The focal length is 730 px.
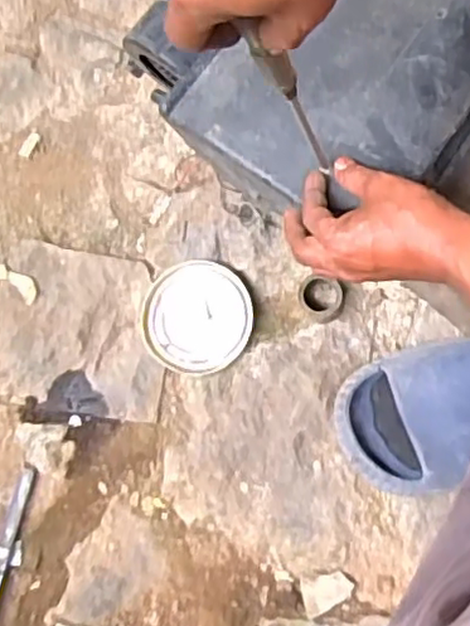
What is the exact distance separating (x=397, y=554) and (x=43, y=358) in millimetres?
375

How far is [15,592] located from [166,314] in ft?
0.896

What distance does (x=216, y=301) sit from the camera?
728 millimetres

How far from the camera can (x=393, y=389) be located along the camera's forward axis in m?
0.660

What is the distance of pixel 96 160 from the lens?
78.5 cm

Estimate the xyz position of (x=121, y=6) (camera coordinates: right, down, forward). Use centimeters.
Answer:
(-12.9, -34.3, 78.7)

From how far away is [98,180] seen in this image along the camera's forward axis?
0.775 meters

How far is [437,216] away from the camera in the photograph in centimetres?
45.3

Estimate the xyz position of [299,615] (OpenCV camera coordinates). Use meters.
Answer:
(0.062, 0.251, 0.707)

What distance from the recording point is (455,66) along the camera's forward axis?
0.542 metres

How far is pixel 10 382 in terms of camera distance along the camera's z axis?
0.774 m

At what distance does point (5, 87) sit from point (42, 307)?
250mm

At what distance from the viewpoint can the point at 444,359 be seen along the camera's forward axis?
636 mm

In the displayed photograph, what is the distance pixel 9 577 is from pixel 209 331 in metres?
0.275

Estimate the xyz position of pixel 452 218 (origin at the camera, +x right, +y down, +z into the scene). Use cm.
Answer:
(13.8, -5.9, 44.6)

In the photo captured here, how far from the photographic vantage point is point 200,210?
747 mm

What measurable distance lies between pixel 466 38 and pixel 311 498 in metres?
0.423

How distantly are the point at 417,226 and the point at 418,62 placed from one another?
0.165 meters
